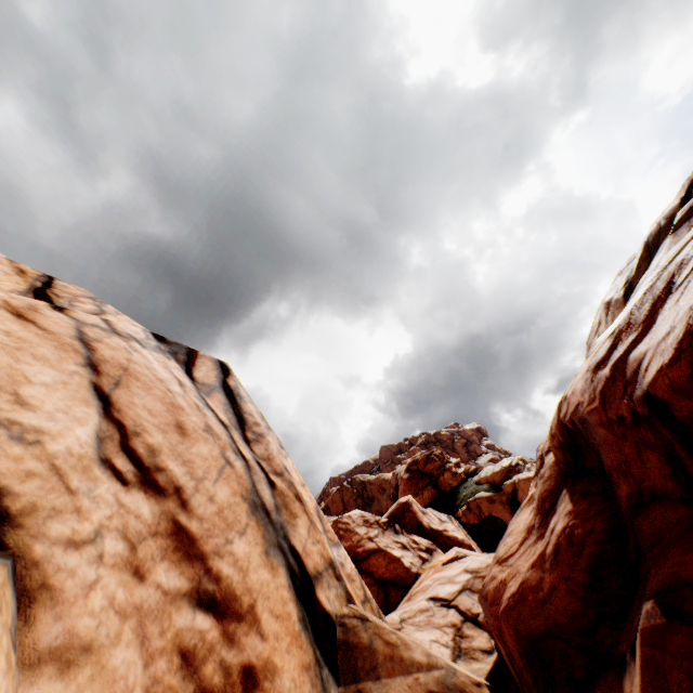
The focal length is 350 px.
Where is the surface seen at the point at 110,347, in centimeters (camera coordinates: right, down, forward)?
(-512, 1, 753)

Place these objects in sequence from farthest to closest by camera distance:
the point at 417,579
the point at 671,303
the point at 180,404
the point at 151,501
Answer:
1. the point at 417,579
2. the point at 180,404
3. the point at 151,501
4. the point at 671,303

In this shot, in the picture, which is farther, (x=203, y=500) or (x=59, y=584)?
(x=203, y=500)

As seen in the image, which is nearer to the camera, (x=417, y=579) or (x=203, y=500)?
(x=203, y=500)

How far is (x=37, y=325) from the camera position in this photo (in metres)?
6.08

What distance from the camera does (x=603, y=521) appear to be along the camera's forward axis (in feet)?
22.4

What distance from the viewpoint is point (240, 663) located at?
229 inches

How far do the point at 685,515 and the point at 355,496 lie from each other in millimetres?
78914

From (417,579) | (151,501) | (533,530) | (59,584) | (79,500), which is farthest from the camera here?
(417,579)

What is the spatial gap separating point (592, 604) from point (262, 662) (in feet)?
19.7

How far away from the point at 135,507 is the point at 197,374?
5.66 m

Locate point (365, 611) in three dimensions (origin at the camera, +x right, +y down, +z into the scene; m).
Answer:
(0.55, 7.68, 10.05)

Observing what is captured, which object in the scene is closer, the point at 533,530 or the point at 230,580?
the point at 230,580

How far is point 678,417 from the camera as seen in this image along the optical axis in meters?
4.66

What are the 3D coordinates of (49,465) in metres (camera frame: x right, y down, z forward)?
(-3.91, 1.56, 4.56)

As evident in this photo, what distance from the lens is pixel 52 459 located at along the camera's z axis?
4.65 m

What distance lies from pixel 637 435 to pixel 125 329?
36.4 ft

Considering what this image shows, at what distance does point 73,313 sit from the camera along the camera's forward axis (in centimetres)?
754

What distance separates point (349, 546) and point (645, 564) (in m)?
19.6

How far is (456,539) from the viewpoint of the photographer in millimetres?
25672

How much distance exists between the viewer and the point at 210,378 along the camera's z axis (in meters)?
11.3

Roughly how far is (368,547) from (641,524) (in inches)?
748

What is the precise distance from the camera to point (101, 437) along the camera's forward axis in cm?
574
